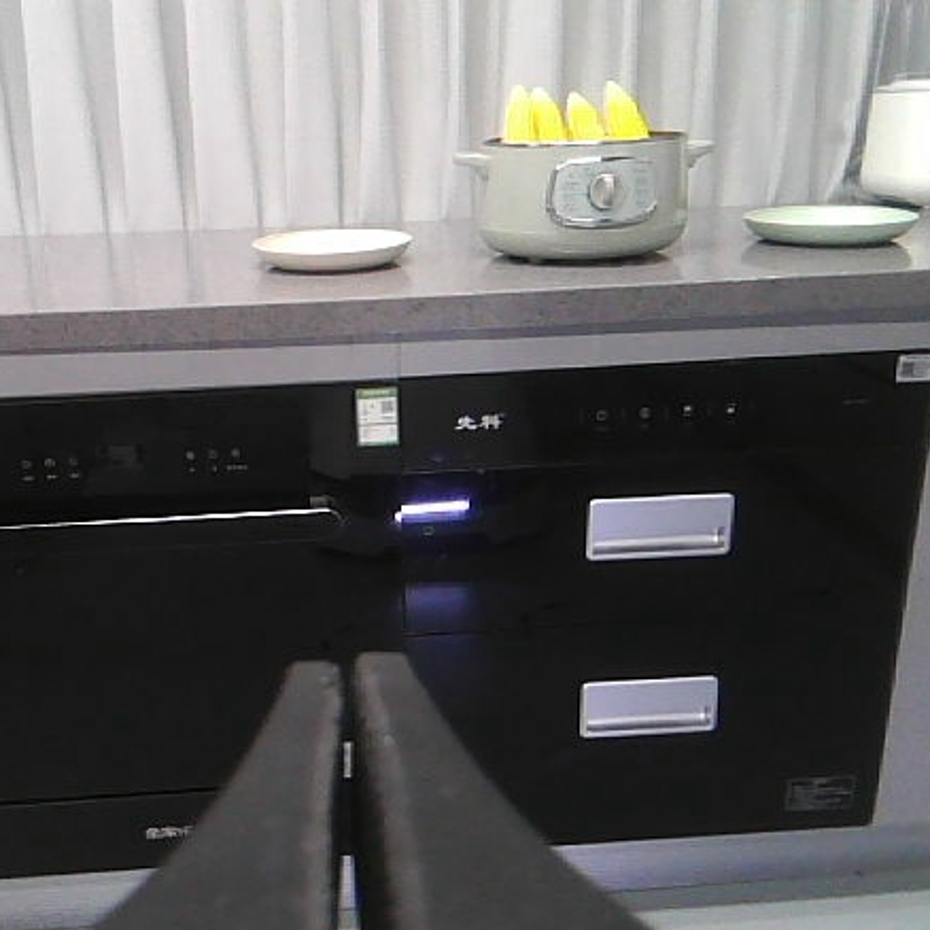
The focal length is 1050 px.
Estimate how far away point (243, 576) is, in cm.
119.5
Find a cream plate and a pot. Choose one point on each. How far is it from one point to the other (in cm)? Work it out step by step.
Cream plate: pixel (340, 255), depth ≈ 121.7 cm
Pot: pixel (563, 200), depth ≈ 117.0 cm
Gap across the image ≈ 25.3 cm
Depth gap = 121.7 − 117.0 = 4.7 cm
Distance = √(gap across the image² + depth gap²) = √(25.3² + 4.7²) = 25.7 cm
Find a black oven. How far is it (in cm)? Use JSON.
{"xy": [633, 572], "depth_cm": 122.9}
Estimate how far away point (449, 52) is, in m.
1.600
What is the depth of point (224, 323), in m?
1.095
